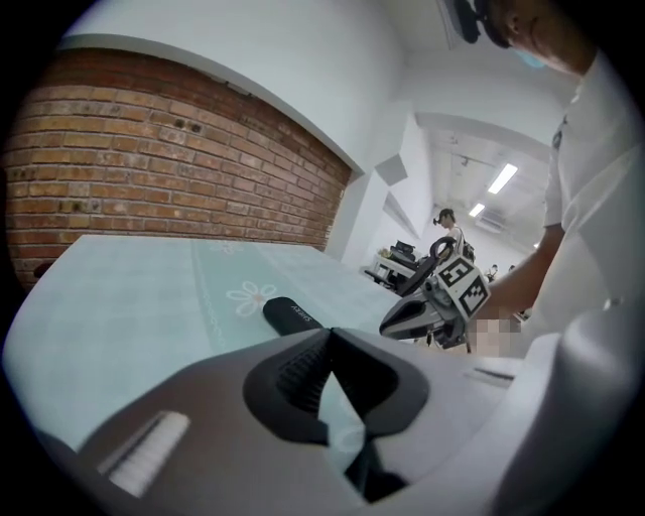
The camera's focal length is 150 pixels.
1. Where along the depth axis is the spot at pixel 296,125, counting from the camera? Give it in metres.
0.647
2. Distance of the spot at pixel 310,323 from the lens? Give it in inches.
10.4
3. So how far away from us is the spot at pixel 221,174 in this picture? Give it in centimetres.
52.9
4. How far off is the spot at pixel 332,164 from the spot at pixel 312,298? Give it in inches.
35.2
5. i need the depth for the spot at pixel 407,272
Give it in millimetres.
1496
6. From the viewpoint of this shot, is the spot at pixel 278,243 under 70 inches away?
Yes
